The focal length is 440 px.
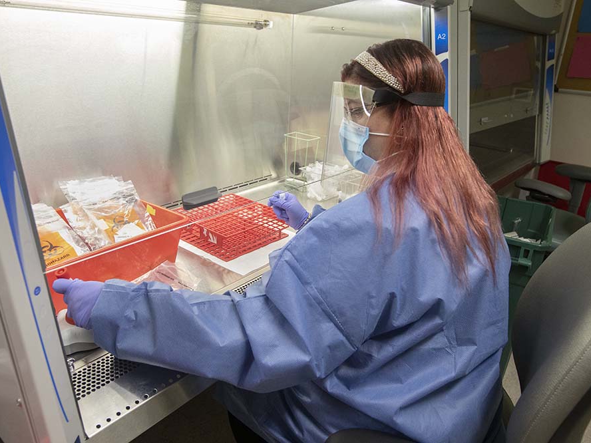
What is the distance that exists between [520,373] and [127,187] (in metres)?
1.18

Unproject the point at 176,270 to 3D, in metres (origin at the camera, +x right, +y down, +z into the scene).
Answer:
(-0.30, 0.12, 1.11)

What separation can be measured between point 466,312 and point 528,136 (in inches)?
107

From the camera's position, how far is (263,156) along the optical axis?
1.83 m

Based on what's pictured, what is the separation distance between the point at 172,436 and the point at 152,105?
1.31 m

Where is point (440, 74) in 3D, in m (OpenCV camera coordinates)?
(0.33, -0.34, 1.01)

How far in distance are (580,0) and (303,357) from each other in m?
3.48

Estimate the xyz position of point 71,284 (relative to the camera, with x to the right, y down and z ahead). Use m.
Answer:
(-0.43, 0.12, 0.83)

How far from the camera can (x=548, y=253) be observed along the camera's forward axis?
6.54 ft

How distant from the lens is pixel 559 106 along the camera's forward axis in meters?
3.31

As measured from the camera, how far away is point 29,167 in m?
1.17

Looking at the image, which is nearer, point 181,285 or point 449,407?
point 449,407

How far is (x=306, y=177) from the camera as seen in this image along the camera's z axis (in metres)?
1.85

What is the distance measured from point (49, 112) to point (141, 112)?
0.28 metres

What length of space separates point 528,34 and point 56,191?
285cm

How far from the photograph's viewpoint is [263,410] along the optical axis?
988mm

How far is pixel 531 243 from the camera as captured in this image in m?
1.77

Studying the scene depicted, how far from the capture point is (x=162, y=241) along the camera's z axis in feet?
3.64

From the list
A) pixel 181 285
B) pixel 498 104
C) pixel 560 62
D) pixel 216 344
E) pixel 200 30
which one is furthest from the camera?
pixel 560 62

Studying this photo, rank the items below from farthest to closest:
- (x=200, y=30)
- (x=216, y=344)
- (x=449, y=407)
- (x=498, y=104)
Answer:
1. (x=498, y=104)
2. (x=200, y=30)
3. (x=449, y=407)
4. (x=216, y=344)

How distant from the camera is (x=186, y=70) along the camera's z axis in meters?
1.47

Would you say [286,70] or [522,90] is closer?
[286,70]

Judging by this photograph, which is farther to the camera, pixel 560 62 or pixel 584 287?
pixel 560 62
